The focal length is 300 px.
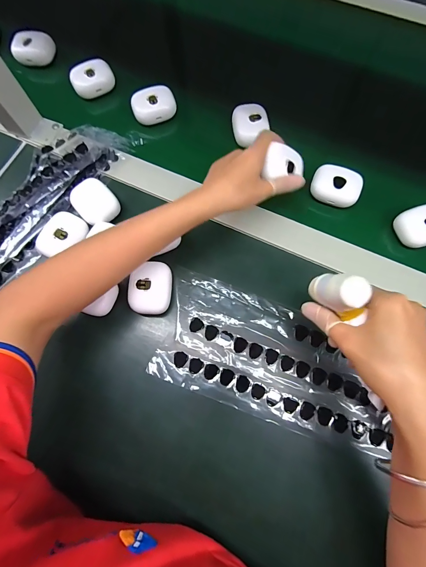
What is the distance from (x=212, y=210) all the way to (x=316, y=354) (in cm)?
19.2

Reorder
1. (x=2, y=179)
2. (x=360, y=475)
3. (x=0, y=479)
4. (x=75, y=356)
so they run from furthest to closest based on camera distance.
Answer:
(x=2, y=179) > (x=75, y=356) > (x=360, y=475) > (x=0, y=479)

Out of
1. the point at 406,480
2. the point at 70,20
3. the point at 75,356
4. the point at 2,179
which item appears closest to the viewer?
the point at 406,480

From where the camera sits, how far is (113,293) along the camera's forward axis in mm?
331

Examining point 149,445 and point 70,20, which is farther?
point 70,20

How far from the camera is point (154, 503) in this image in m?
0.286

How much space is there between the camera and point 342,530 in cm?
28.7

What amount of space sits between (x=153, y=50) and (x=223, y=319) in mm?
678

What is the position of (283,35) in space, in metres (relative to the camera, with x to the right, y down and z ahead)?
(0.144, -0.508, 0.605)

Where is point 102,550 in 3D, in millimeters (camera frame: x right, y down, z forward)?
(-72, 174, 192)

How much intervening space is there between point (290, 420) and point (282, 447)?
0.093 feet

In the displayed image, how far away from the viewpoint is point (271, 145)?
1.056 feet

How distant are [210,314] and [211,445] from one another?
138mm

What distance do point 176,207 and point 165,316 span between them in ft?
0.419

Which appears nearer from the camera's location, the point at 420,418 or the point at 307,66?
the point at 420,418

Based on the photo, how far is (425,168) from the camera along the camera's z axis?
0.605 meters

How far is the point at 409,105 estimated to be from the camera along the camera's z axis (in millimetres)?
587

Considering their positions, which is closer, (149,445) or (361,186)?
(149,445)

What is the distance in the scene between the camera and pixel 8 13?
1.613 feet

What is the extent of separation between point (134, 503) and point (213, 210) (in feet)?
0.958

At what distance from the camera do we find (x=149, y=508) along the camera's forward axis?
284mm

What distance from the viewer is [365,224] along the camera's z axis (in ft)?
1.312

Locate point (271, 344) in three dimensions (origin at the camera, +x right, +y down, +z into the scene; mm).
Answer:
(65, 68, 329)
